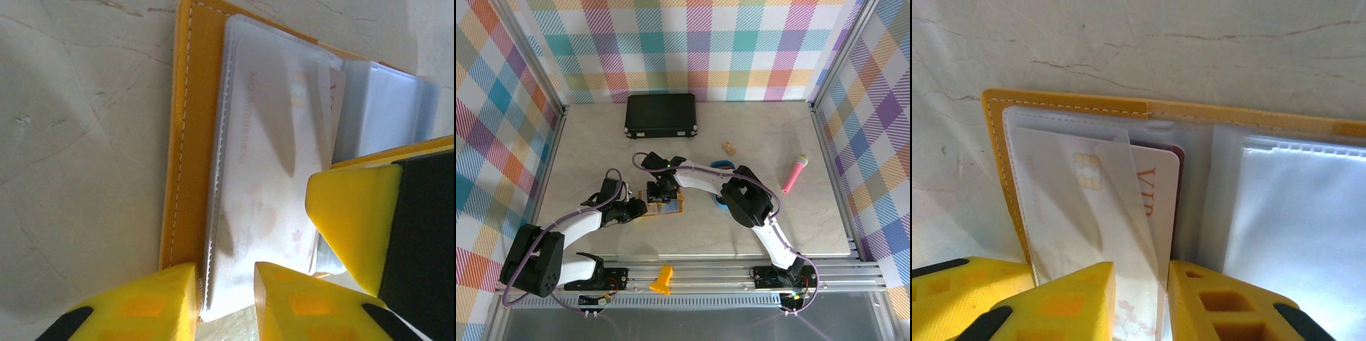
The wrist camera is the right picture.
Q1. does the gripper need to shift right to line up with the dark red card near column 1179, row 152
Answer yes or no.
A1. yes

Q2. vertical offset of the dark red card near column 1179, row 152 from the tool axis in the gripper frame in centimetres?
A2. up: 4.4

